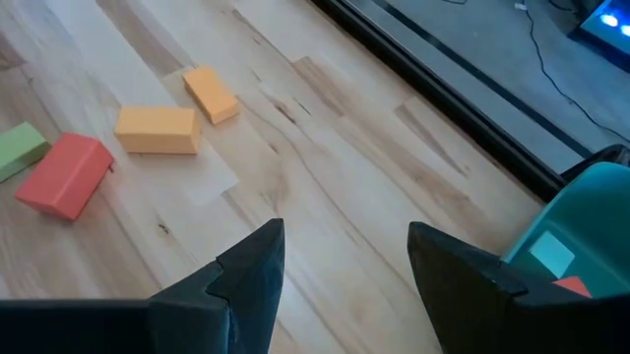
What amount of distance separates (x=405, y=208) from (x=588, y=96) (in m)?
2.21

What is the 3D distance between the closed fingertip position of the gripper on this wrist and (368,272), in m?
0.17

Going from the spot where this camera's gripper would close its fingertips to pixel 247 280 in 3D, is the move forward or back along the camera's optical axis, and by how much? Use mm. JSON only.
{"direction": "back", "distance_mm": 42}

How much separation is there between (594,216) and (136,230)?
1.280 feet

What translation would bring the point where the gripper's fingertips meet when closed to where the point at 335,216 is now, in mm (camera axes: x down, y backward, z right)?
(14, -172, 3)

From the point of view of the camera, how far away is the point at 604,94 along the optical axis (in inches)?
74.04

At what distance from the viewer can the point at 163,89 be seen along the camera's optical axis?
0.32 metres

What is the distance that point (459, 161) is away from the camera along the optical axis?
0.33 metres

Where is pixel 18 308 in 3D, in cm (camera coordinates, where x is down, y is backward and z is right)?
(1.4, -3.4, -3.3)

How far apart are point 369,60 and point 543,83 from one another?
1974 millimetres

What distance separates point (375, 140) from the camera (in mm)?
329

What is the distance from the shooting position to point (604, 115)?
1.78m

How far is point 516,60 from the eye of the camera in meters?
1.93

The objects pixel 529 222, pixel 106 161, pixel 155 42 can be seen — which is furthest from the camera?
pixel 155 42

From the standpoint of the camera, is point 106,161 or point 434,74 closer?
point 106,161

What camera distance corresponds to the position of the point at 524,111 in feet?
5.62

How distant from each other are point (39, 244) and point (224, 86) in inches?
7.83

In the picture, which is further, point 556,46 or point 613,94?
point 556,46

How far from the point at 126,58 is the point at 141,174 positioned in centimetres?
14.6

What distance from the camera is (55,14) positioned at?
1.147ft

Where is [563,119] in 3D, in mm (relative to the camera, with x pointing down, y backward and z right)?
(-327, -1724, 1325)

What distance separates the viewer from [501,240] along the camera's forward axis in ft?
0.96

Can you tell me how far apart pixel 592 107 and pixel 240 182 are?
2.26 metres

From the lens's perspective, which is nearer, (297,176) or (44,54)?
(297,176)

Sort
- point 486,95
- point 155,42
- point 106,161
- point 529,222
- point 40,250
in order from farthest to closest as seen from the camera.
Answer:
point 486,95, point 155,42, point 529,222, point 106,161, point 40,250

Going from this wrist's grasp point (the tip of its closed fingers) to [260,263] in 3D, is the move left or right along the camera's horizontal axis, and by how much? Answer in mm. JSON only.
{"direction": "left", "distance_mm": 25}

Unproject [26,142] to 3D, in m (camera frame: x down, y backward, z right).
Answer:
(-0.030, -0.258, -0.240)
